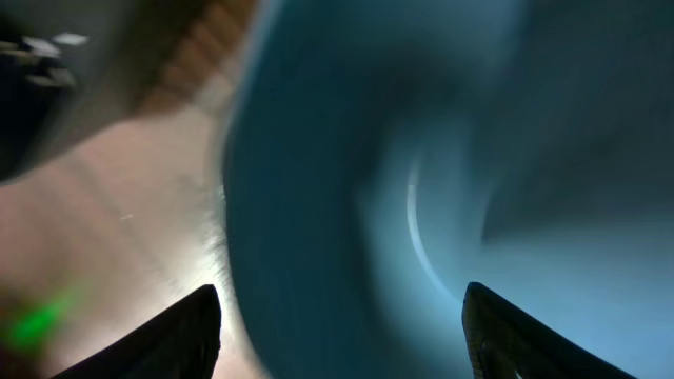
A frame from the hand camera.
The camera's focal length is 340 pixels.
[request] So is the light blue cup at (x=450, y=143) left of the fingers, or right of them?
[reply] right
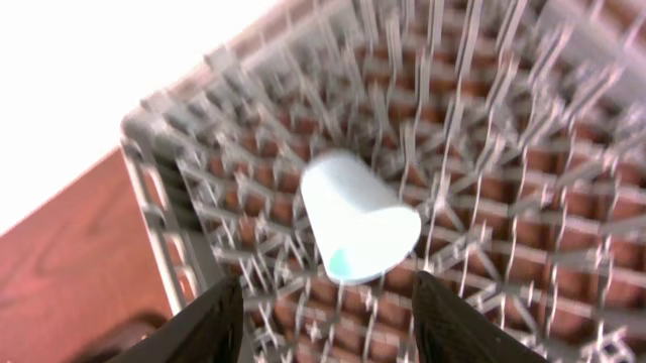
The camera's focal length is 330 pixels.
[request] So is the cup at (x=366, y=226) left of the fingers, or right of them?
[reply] right
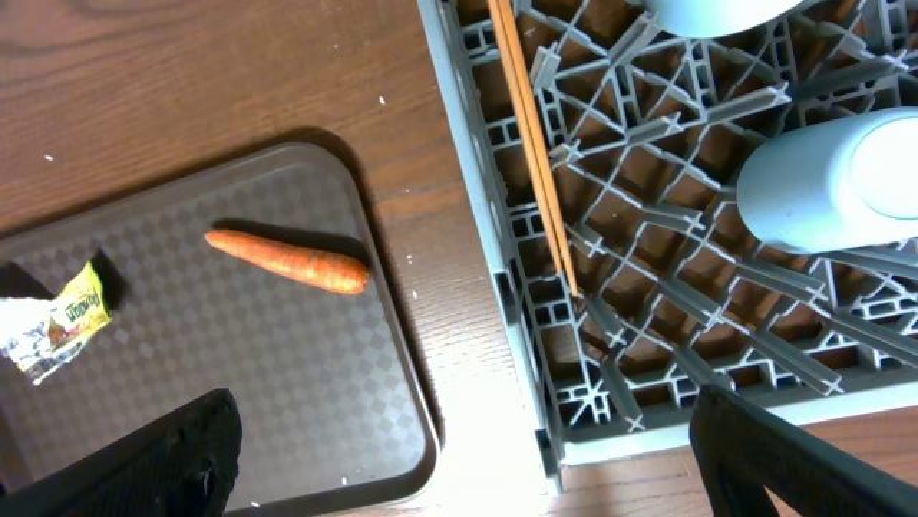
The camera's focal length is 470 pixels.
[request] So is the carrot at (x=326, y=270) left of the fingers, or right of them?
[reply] left
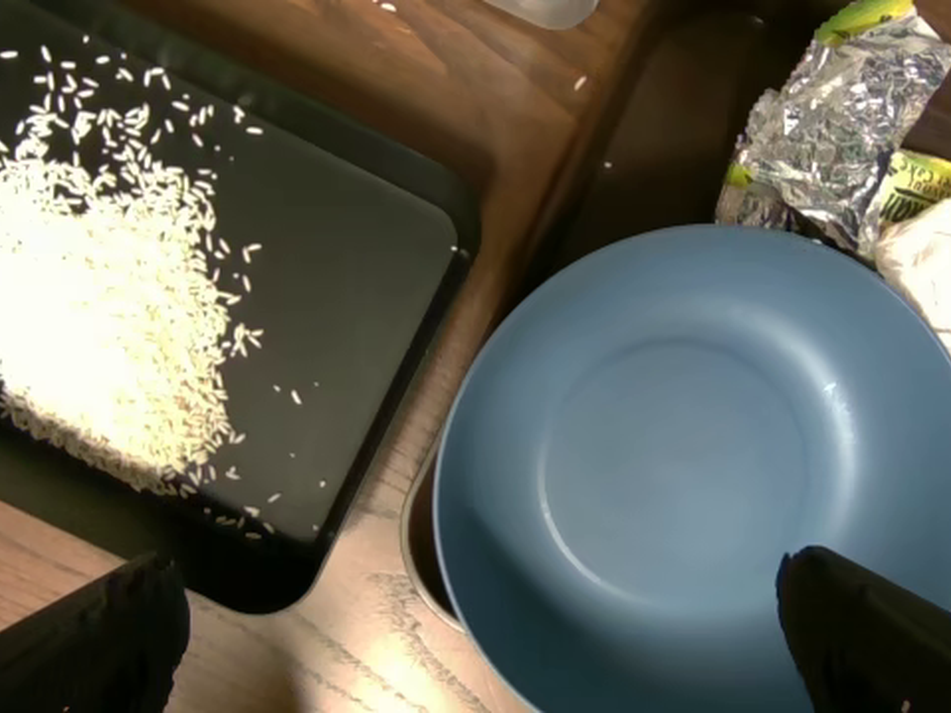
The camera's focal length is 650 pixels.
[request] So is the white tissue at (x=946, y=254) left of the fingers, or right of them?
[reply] right
